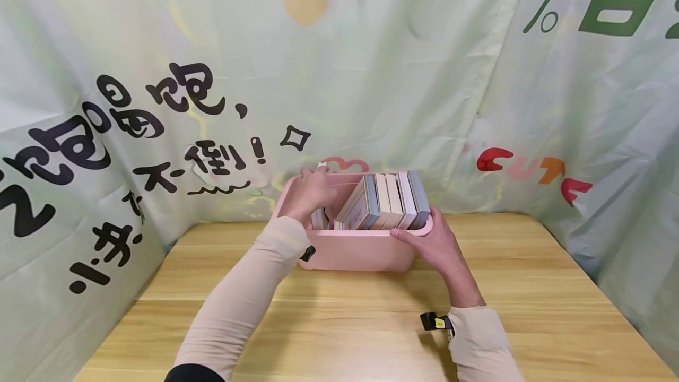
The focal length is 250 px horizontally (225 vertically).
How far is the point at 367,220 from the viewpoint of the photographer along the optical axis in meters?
0.492

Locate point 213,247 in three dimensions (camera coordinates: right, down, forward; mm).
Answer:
(-334, 172, 684)

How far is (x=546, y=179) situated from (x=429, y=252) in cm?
39.9

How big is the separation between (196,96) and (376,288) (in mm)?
573

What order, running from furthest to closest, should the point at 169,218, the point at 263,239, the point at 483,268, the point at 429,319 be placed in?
the point at 169,218 → the point at 483,268 → the point at 429,319 → the point at 263,239

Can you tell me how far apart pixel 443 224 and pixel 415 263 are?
16.5 cm

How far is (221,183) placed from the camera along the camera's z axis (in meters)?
0.638

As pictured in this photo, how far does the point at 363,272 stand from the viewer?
570mm

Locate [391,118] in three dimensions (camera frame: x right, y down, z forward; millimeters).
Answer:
(116, -164, 513)

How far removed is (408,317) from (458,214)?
36.1 cm

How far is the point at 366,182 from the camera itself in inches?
22.41

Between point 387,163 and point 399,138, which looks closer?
point 399,138

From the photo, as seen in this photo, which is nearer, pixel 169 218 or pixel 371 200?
pixel 371 200

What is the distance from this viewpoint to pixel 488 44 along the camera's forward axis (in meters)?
0.400

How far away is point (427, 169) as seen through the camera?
0.597m

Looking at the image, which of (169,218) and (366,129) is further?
(169,218)

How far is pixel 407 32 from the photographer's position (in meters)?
0.400

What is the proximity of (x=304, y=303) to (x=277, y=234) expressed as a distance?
0.252m

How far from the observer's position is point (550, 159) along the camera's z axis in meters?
0.534

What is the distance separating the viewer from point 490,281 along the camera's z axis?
52.1 centimetres

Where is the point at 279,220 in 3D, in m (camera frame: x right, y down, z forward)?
(-0.082, 0.048, 0.365)

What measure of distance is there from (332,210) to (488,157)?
0.407 metres

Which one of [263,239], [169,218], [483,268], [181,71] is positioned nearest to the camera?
[263,239]
